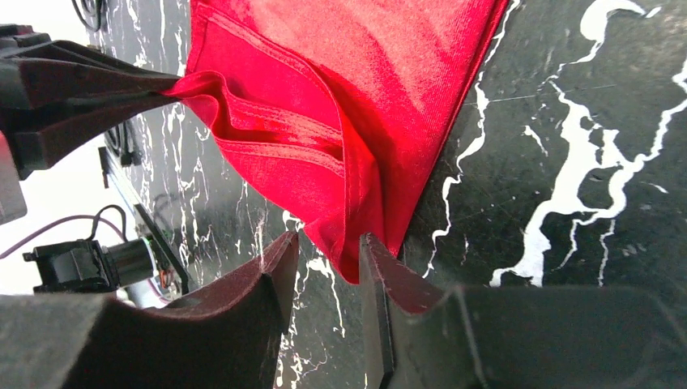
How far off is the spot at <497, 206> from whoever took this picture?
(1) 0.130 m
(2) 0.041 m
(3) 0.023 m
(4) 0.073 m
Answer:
1
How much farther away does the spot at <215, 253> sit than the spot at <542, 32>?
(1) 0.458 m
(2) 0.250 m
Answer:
2
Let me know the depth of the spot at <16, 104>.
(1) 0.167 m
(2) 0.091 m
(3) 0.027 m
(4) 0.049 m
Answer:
1
